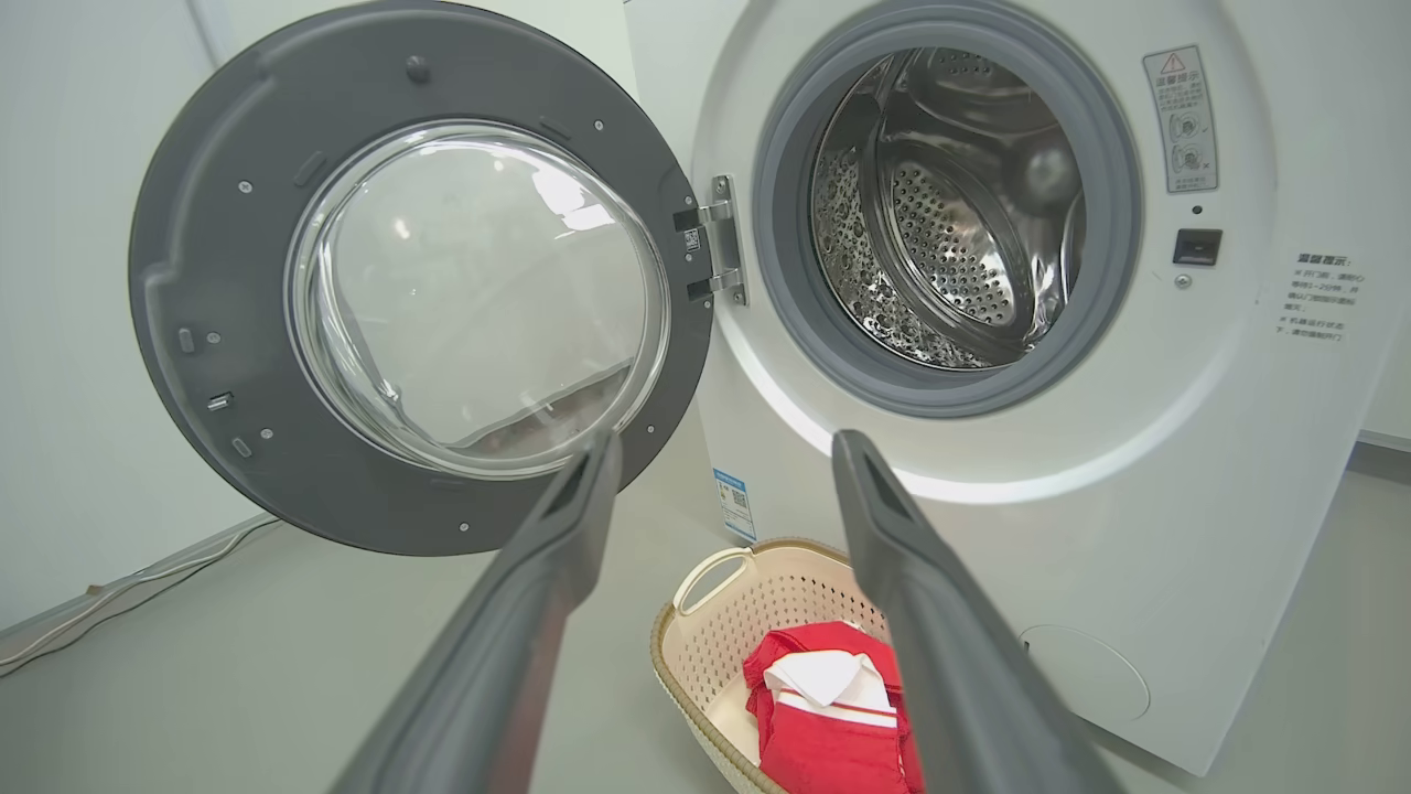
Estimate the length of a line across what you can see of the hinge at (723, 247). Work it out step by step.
True span ≈ 11.7 cm
Edges: (714, 177), (729, 292)
Apparent span = √((729 - 714)² + (292 - 177)²) = 116 px
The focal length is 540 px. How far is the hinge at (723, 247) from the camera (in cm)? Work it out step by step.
Distance from the camera = focal length × true span / apparent span = 540 × 11.7 / 116 = 54.5 cm
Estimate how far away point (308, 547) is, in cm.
107.1
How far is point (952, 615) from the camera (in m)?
0.07
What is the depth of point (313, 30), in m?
0.34
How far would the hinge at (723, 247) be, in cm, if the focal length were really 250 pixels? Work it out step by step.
Distance from the camera = focal length × true span / apparent span = 250 × 11.7 / 116 = 25.2 cm
